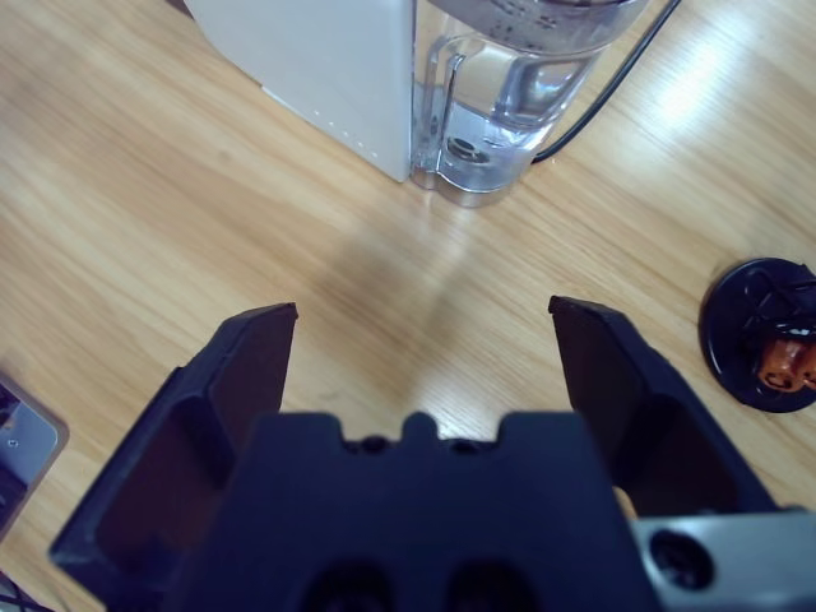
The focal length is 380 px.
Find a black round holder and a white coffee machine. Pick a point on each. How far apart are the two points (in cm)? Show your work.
Black round holder: at (764, 332), depth ≈ 25.6 cm
White coffee machine: at (332, 64), depth ≈ 18.8 cm
Gap across the image ≈ 31.2 cm
Depth gap = 25.6 - 18.8 = 6.8 cm
Distance = sqrt(gap across the image^2 + depth gap^2) = sqrt(31.2^2 + 6.8^2) = 31.9 cm
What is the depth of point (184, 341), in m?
0.257
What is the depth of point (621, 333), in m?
0.091
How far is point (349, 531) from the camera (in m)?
0.044
